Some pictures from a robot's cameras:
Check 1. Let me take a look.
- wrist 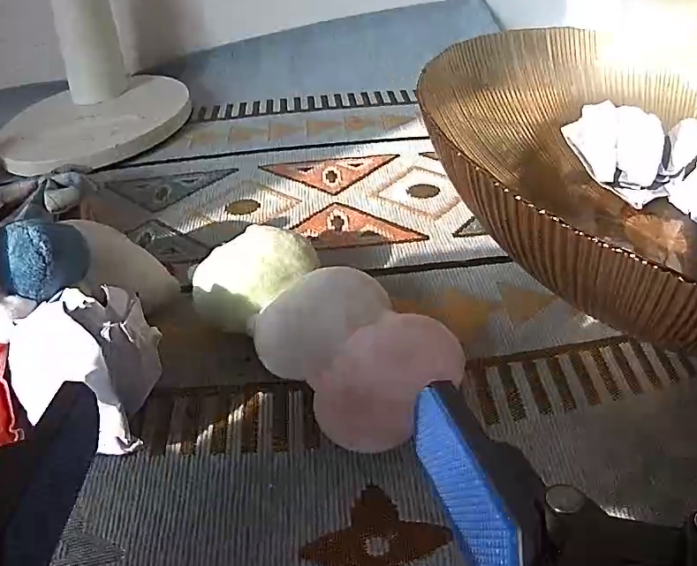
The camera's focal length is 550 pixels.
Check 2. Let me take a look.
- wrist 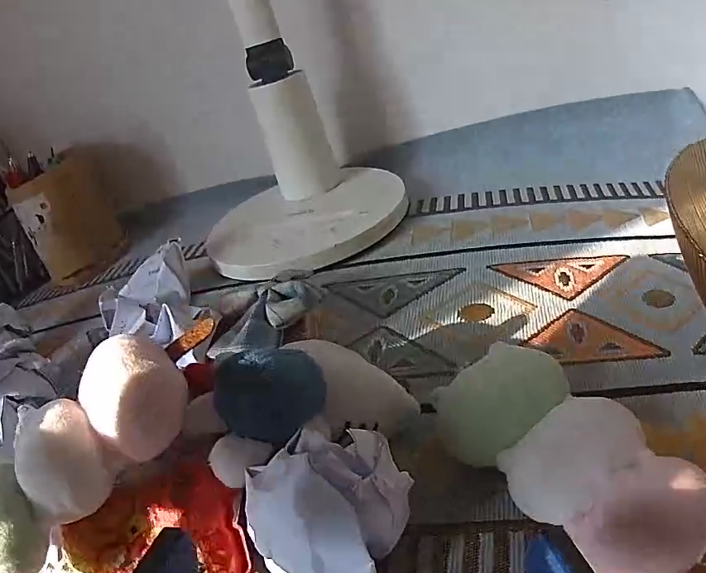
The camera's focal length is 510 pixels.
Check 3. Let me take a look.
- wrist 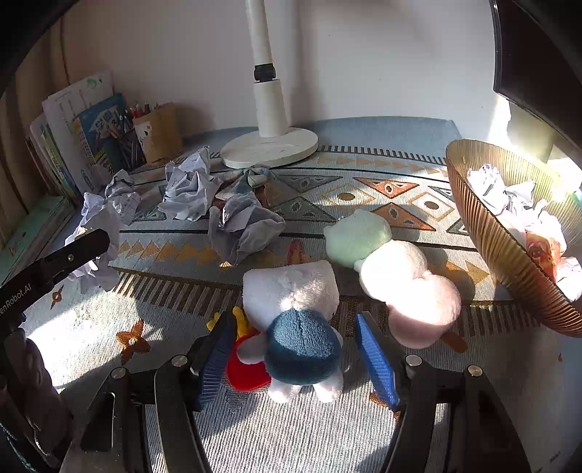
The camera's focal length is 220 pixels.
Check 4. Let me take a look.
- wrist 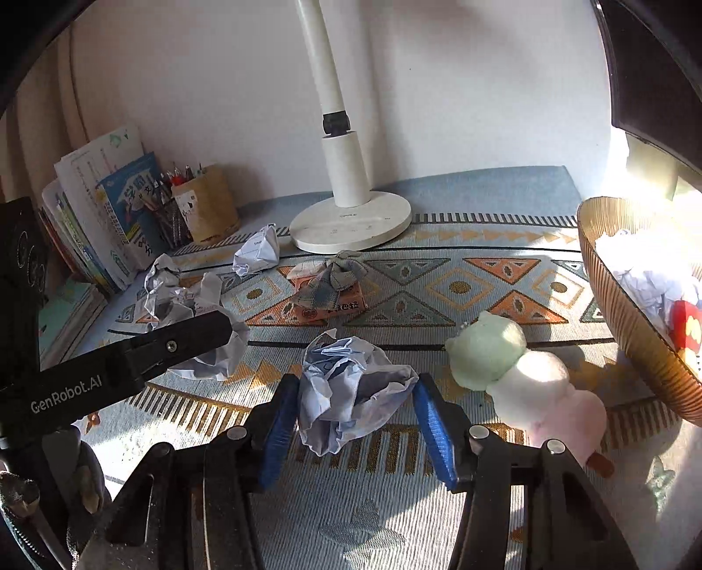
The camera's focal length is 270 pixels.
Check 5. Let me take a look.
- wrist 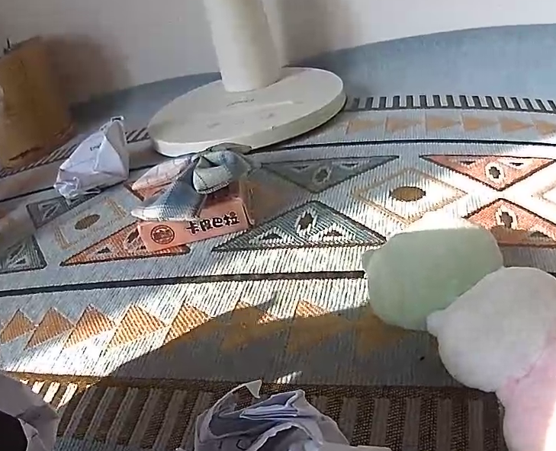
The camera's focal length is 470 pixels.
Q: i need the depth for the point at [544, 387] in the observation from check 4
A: approximately 4.5 in
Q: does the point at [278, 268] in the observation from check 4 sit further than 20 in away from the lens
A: no
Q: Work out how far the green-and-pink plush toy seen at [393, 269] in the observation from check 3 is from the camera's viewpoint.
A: approximately 5.2 in
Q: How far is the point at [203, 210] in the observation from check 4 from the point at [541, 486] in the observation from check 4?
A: approximately 18.5 in
